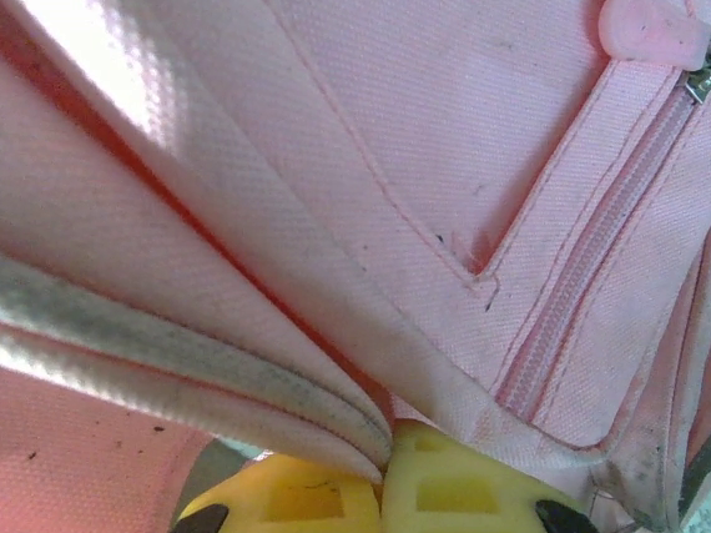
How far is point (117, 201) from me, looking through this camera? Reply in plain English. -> Judging by eye, point (117, 201) is 5.5 centimeters from the camera.
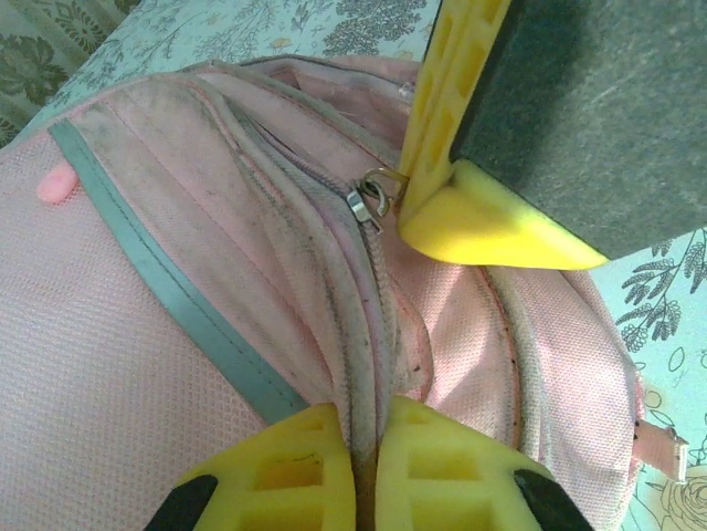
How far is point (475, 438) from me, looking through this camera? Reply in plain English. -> Judging by eye, point (475, 438) is 7.3 centimeters from the camera.
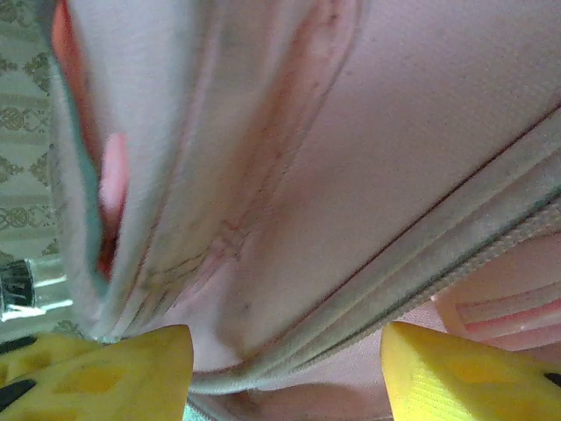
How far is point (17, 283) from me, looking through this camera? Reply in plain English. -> Judging by eye, point (17, 283) is 36.4 centimeters from the camera.
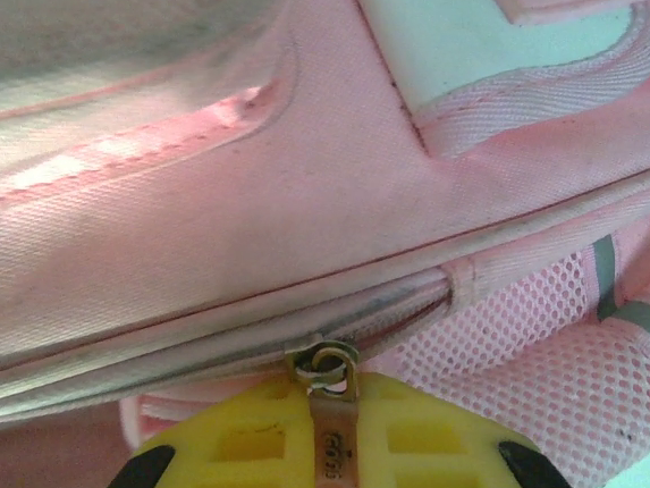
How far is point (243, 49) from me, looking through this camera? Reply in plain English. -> Judging by eye, point (243, 49) is 7.8 centimeters from the camera.
